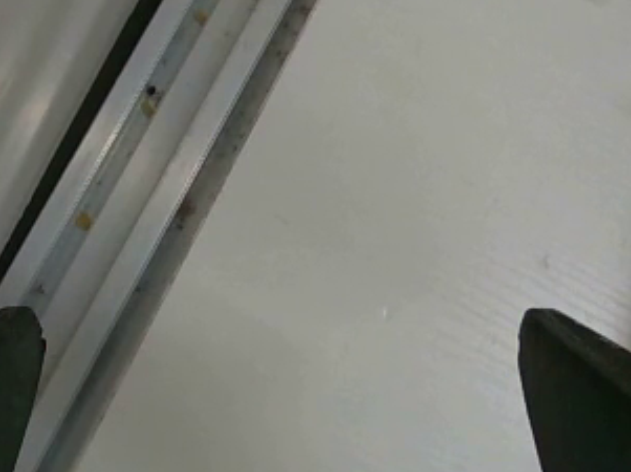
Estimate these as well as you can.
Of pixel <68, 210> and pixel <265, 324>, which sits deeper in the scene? pixel <68, 210>
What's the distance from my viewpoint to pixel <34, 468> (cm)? 25.4 centimeters
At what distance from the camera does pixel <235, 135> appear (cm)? 27.9 centimeters
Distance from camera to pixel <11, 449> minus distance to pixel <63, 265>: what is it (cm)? -15.8 centimeters
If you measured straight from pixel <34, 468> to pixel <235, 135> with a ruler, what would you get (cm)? 12.5 centimeters
